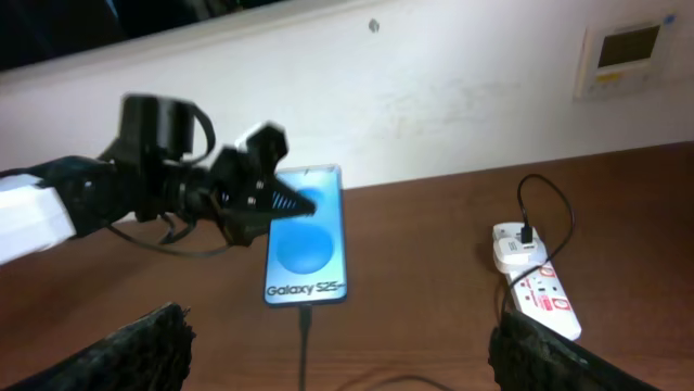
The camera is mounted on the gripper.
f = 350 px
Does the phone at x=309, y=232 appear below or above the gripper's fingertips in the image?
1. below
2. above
2.

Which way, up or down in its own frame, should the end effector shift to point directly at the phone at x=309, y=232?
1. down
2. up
1.

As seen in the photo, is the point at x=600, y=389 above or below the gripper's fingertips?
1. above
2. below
2.

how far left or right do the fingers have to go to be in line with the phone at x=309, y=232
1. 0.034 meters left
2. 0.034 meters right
1.

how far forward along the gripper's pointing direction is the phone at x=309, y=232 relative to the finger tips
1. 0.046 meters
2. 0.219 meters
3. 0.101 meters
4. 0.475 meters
2.

